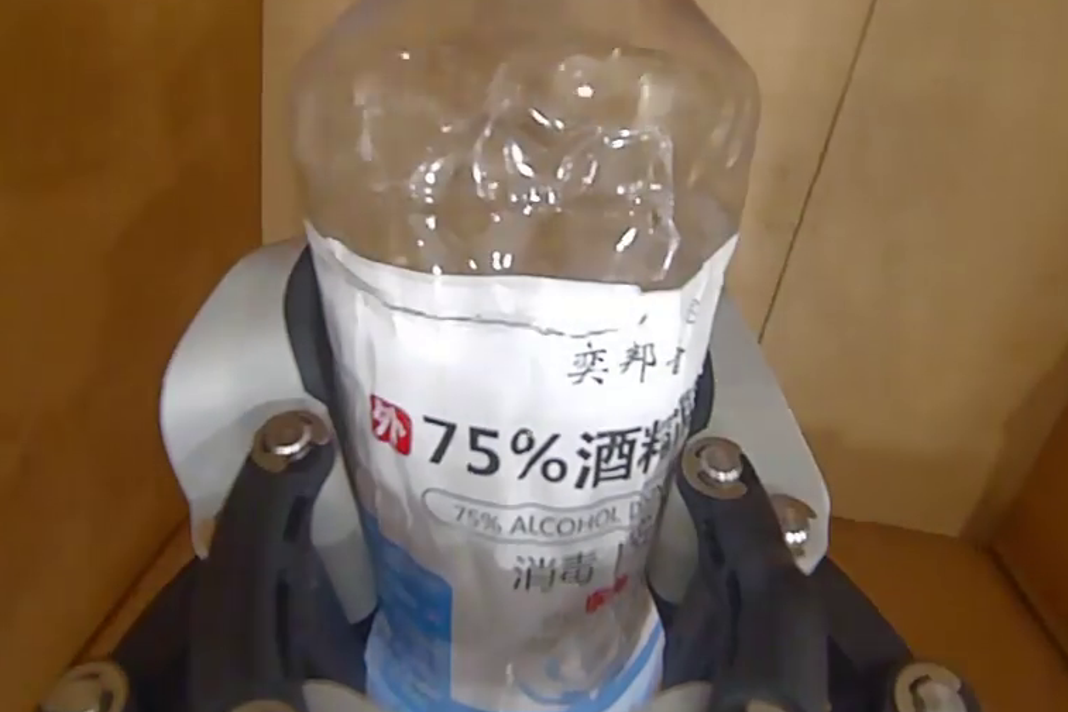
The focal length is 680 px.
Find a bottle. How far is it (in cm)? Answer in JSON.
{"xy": [522, 133], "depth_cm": 7.7}
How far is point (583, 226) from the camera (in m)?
0.079
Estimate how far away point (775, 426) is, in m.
0.105
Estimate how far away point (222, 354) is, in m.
0.103
